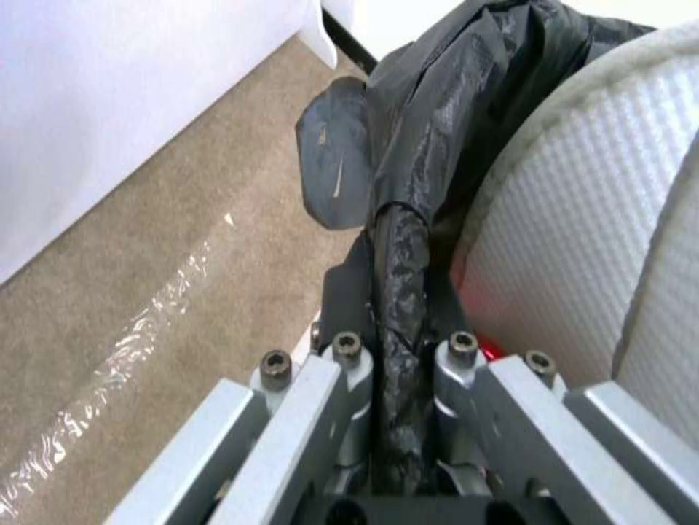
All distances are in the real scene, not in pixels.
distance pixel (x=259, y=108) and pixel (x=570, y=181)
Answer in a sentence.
Going straight from pixel (x=259, y=108) to pixel (x=570, y=181) covers 82.5 cm.

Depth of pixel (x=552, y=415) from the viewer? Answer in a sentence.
Seen from the camera, pixel (x=552, y=415) lies at a depth of 7.1 cm.

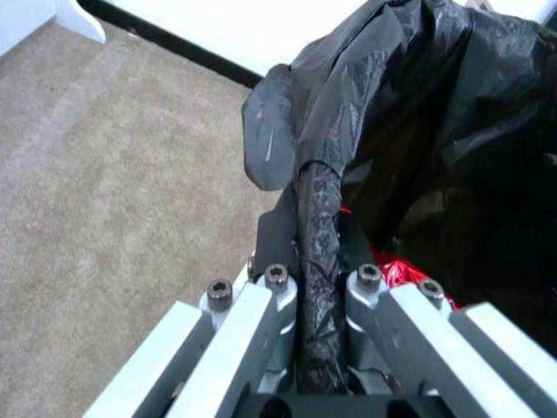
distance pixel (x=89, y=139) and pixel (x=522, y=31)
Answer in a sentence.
Going straight from pixel (x=89, y=139) to pixel (x=522, y=31) covers 79.3 cm.

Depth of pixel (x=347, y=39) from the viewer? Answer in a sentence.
Seen from the camera, pixel (x=347, y=39) lies at a depth of 12.4 cm.

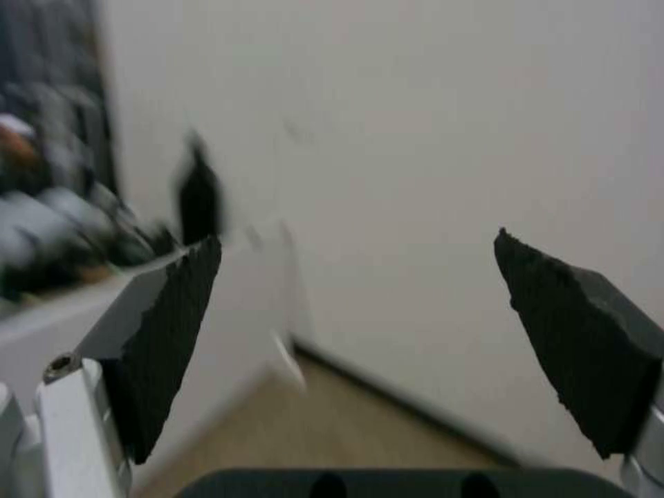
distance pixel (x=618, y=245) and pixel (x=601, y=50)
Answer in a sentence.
Going straight from pixel (x=618, y=245) to pixel (x=601, y=50) covers 31.1 cm.

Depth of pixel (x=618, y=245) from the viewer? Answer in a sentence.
Seen from the camera, pixel (x=618, y=245) lies at a depth of 72.8 cm.

